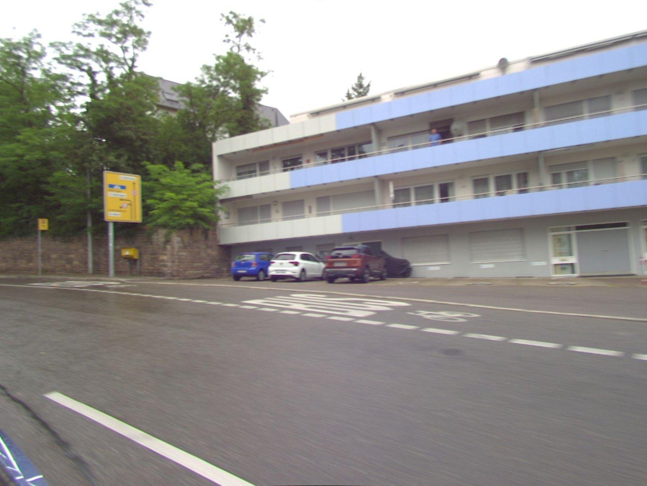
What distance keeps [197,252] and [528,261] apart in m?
17.7

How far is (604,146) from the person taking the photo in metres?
18.1

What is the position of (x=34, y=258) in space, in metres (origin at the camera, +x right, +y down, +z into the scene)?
(-19.22, 0.98, 26.71)

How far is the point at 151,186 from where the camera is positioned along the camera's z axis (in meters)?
22.8

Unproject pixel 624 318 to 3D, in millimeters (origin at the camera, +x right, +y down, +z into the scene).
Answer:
(5115, 1253, 6885)

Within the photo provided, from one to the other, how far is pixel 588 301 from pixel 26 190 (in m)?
30.4

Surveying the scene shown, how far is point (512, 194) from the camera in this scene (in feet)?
59.9

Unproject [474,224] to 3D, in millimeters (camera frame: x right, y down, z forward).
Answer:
(7613, -897, 20316)

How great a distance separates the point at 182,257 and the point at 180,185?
395 centimetres

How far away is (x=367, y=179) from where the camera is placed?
72.3ft

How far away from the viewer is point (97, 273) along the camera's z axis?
78.4 feet

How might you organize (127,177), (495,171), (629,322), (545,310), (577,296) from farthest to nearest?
(127,177), (495,171), (577,296), (545,310), (629,322)

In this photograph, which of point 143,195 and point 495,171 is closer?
point 495,171

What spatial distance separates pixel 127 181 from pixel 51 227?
8.46 metres

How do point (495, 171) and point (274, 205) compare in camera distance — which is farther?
point (274, 205)

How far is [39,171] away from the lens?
77.3ft

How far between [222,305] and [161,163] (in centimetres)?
1847

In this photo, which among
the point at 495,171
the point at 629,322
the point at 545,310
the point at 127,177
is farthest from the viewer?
the point at 127,177

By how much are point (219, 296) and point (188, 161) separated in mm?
16807

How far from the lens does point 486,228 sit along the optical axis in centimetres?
2008

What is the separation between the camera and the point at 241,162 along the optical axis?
87.2 feet

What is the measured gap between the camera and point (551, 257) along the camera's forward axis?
18859mm

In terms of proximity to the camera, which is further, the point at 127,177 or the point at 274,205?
the point at 274,205
